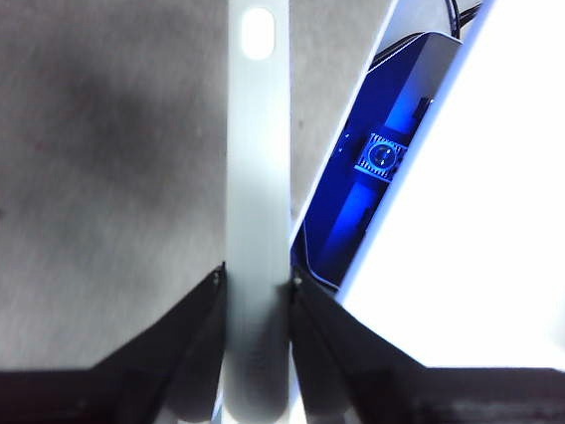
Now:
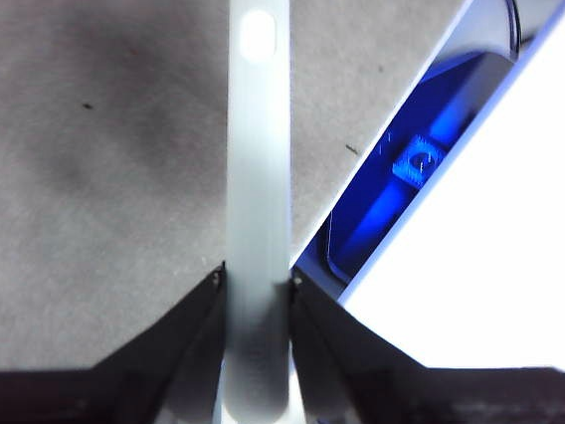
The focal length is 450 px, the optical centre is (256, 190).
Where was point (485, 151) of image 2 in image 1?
[421, 189]
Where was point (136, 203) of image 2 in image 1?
[68, 306]
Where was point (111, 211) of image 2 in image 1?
[43, 319]
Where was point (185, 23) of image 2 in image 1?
[85, 108]
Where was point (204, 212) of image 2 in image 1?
[142, 303]
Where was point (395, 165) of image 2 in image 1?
[357, 163]
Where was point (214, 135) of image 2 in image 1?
[138, 221]
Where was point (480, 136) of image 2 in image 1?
[413, 175]
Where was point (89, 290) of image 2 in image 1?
hidden
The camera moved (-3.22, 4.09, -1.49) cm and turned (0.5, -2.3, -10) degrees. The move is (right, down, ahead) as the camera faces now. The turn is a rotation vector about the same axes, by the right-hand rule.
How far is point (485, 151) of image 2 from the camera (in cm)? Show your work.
Same point in image 1: (421, 189)
Lens distortion: small
Corrected for the turn = (421, 189) rotated by (-0.5, 2.3, 10) degrees = (439, 224)
Parallax in y = 224 - 151 = 73 px
Pixels from centre = 224 - 190 = 34 px
Depth = (focal length * move down - pixels from centre * move ahead) / parallax = (450 * 4.09 - 34 * (-1.49)) / 73 = (1840.5 - (-50.66)) / 73 = 1891.16 / 73 = 25.9 cm
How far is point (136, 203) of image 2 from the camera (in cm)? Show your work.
Same point in image 1: (68, 306)
Lens distortion: small
Corrected for the turn = (68, 306) rotated by (-0.5, 2.3, 10) degrees = (71, 276)
Parallax in y = 276 - 203 = 73 px
Pixels from centre = 276 - 190 = 86 px
Depth = (focal length * move down - pixels from centre * move ahead) / parallax = (450 * 4.09 - 86 * (-1.49)) / 73 = (1840.5 - (-128.14)) / 73 = 1968.64 / 73 = 27.0 cm
